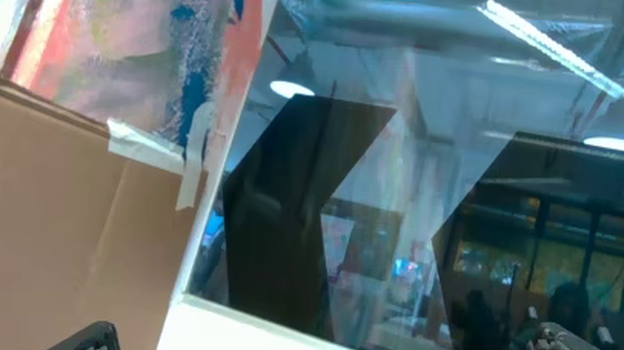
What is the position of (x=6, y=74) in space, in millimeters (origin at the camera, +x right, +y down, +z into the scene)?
(-329, -109, 540)

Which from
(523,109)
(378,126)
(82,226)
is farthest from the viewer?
(378,126)

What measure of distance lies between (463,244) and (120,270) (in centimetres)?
53.5

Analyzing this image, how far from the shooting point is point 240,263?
2.979ft

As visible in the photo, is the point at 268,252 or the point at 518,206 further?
the point at 268,252

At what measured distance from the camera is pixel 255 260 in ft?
2.959

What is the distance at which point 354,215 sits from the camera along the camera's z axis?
34.10 inches

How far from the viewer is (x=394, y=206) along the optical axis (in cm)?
84.8

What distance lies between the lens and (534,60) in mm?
837

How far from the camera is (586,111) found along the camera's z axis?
0.793 m

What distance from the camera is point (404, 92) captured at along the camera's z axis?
2.914 ft

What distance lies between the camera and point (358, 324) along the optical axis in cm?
82.3

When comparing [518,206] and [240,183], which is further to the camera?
[240,183]

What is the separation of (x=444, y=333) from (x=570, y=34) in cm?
54.1

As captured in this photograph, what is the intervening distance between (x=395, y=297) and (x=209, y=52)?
20.32 inches

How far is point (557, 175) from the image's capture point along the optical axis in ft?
2.567

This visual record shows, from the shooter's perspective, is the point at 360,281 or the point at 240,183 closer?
the point at 360,281

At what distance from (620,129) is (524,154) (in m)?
0.148

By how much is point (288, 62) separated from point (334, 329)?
506 millimetres

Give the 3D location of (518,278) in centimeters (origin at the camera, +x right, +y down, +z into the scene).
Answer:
(32.0, 16.1, 76.6)

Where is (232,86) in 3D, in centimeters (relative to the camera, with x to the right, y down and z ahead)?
(-14.8, -16.6, 94.2)

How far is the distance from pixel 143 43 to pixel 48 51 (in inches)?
6.14

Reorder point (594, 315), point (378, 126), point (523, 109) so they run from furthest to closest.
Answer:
point (378, 126) > point (523, 109) > point (594, 315)
